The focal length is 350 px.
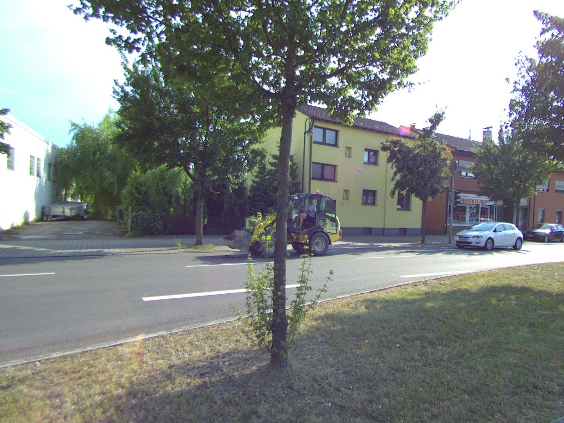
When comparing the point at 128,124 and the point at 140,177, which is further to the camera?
the point at 140,177

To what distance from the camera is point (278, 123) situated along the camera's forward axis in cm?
305

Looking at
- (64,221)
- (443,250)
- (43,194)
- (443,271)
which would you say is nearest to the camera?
(443,271)

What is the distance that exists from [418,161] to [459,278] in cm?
1262

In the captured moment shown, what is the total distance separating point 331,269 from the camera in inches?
375

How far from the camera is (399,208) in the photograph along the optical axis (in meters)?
25.9

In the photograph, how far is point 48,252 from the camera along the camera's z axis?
11.6 m

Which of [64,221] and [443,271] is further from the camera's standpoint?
[64,221]

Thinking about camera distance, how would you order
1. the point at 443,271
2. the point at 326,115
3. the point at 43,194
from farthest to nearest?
the point at 43,194 → the point at 443,271 → the point at 326,115

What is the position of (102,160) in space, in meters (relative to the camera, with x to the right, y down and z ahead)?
(-12.02, -3.27, 24.20)

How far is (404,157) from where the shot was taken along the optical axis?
755 inches

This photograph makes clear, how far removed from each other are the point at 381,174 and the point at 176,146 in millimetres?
15943

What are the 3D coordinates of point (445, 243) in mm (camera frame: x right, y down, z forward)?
(9315, 1775, 19591)

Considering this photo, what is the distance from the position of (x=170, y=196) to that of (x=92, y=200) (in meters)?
6.22

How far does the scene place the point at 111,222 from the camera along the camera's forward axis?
2117 cm

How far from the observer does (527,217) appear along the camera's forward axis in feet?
113

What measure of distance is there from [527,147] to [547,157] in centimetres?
250

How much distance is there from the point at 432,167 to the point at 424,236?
566cm

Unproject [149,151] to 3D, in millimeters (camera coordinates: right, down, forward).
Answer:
(-5382, -2359, 14567)

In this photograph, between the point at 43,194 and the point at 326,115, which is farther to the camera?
the point at 43,194

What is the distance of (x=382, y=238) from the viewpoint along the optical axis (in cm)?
2121

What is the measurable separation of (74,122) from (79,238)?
13.8m

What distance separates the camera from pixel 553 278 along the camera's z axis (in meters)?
8.09
